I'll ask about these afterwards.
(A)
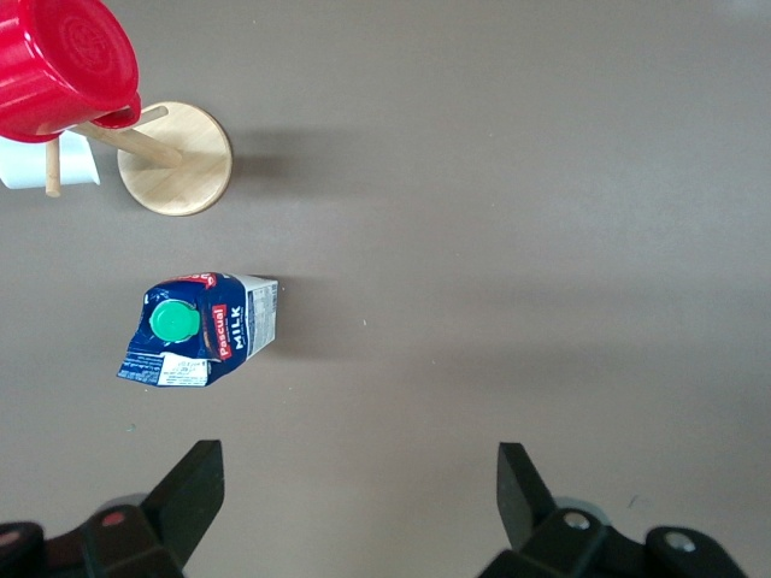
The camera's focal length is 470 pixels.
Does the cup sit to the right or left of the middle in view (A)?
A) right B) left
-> B
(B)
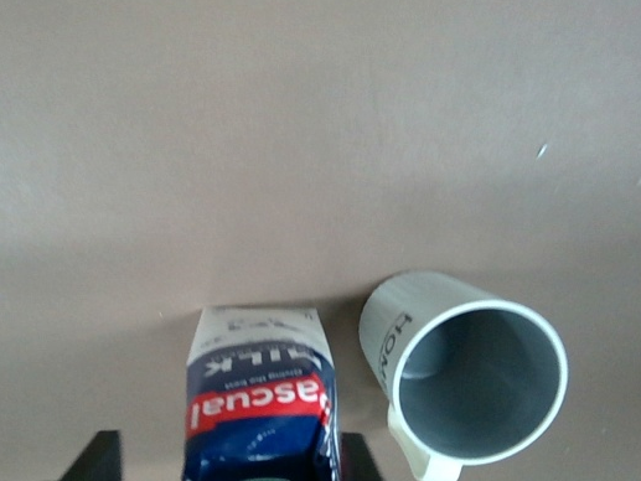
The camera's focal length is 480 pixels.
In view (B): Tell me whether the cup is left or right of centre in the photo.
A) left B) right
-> B
